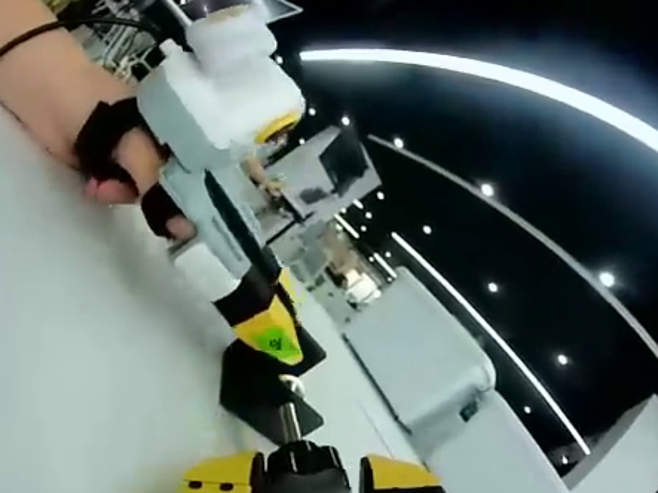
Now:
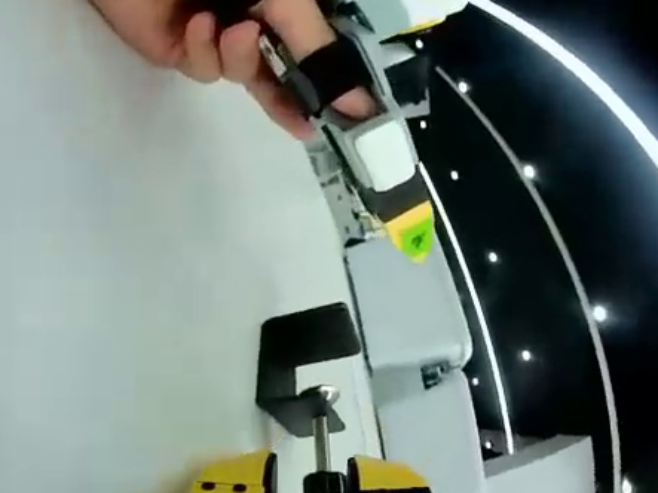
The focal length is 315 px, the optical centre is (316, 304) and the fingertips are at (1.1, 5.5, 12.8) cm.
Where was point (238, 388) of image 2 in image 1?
[203, 400]
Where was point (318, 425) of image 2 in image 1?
[286, 411]
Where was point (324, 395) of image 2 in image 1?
[287, 385]
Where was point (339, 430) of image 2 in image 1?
[319, 423]
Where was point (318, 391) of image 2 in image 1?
[279, 381]
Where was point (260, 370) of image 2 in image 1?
[223, 386]
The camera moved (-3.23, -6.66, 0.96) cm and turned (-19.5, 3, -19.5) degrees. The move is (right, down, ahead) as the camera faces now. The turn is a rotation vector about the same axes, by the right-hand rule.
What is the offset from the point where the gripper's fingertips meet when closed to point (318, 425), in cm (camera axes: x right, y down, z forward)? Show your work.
Same point in image 1: (286, 411)
Lens distortion: small
Corrected for the turn = (286, 411) rotated by (19.5, -3, 19.5) degrees = (256, 284)
Parallax in y = 284 - 425 = -141 px
Pixels from centre = 284 - 304 = -20 px
Depth = (focal length * move down - pixels from centre * move ahead) / parallax = (315 * (-6.66) - (-20) * 0.96) / (-141) = (-2097.9 - (-19.2)) / (-141) = -2078.7 / (-141) = 14.7 cm
Right of the camera ≈ 0.1 cm
Down from the camera ≈ 6.0 cm
Offset = (right, down, depth) - fingertips = (0.1, 6.0, 14.7) - (1.1, 5.5, 12.8) = (-1.0, 0.5, 1.9) cm
Between the fingers? no
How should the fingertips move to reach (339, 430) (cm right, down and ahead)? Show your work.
Same point in image 1: (319, 423)
Lens distortion: small
Corrected for the turn = (319, 423) rotated by (19.5, -3, 19.5) degrees = (283, 305)
Parallax in y = 305 - 430 = -125 px
Pixels from centre = 305 - 304 = 1 px
Depth = (focal length * move down - pixels from centre * move ahead) / parallax = (315 * (-6.66) - 1 * 0.96) / (-125) = (-2097.9 - 0.96) / (-125) = -2098.86 / (-125) = 16.8 cm
Right of the camera ≈ 1.3 cm
Down from the camera ≈ 7.2 cm
Offset = (right, down, depth) - fingertips = (1.3, 7.2, 16.8) - (1.1, 5.5, 12.8) = (0.2, 1.7, 4.0) cm
Between the fingers? no
